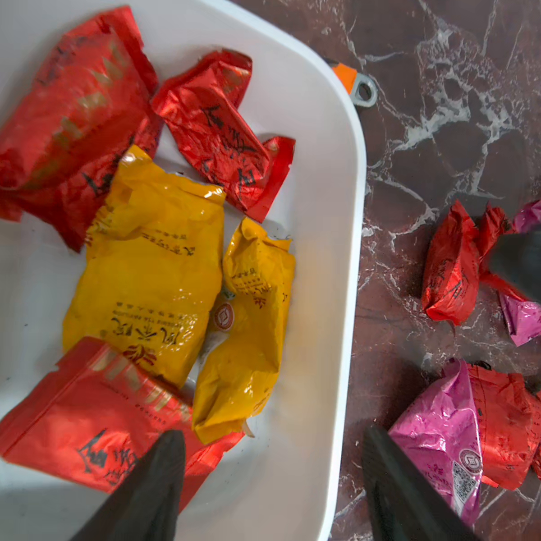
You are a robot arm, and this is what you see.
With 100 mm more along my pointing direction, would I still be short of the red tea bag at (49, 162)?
no
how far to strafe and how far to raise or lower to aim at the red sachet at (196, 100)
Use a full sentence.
The horizontal and vertical correction to target the red sachet at (196, 100) is 36 mm to the left and 90 mm up.
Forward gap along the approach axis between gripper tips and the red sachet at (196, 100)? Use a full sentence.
Ignoring sideways offset, the red sachet at (196, 100) is ahead of the fingertips along the approach axis by 103 mm.
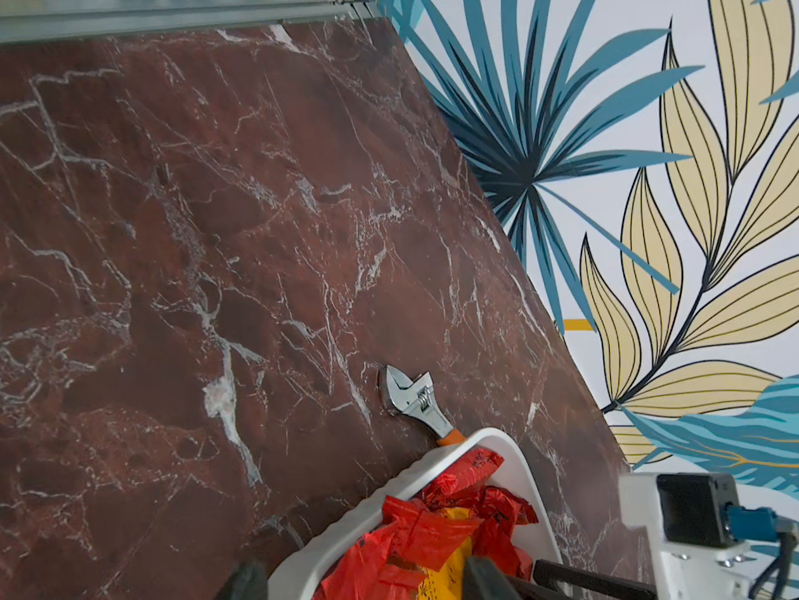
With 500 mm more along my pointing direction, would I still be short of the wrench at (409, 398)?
no
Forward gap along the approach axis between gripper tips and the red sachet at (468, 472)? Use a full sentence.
Ignoring sideways offset, the red sachet at (468, 472) is ahead of the fingertips along the approach axis by 176 mm.
